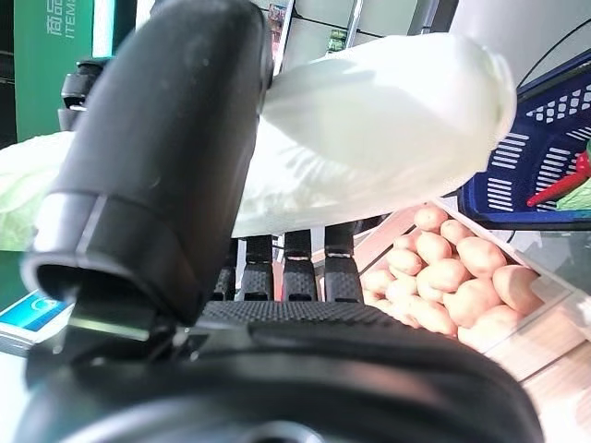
What's the straight distance from the stem at pixel (x=370, y=119) over to the point at (x=220, y=196)?
A. 6.6 centimetres
B. 11.1 centimetres
A
What's the straight distance from the point at (x=457, y=108) over to the point at (x=267, y=171)?
A. 10.4 centimetres
B. 6.8 centimetres
C. 4.5 centimetres
D. 3.0 centimetres
B
What's the straight distance from the point at (x=411, y=77) over to the point at (x=266, y=202)?
A. 14.2 centimetres
B. 6.7 centimetres
B
